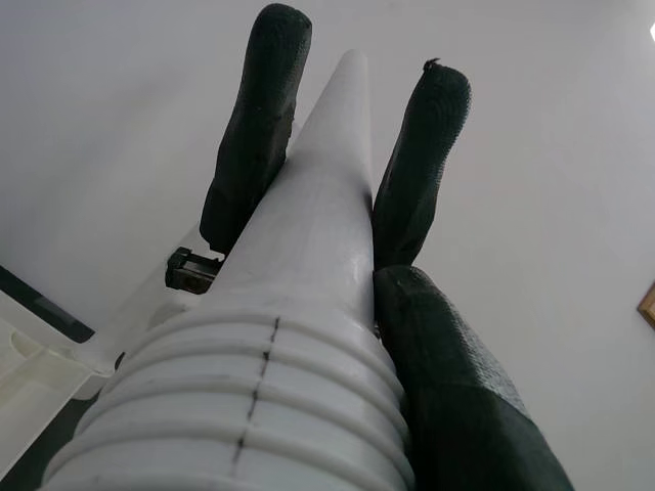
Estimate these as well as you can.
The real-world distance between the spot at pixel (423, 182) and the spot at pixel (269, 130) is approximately 39 mm.
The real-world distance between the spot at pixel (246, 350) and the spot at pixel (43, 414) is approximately 328 mm.
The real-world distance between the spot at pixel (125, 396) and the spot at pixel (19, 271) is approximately 651 mm.
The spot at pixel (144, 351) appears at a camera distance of 72 mm.
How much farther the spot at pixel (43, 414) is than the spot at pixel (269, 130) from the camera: 207 mm.
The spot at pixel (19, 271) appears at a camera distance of 575 mm.
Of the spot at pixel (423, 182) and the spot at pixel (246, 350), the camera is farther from the spot at pixel (423, 182).
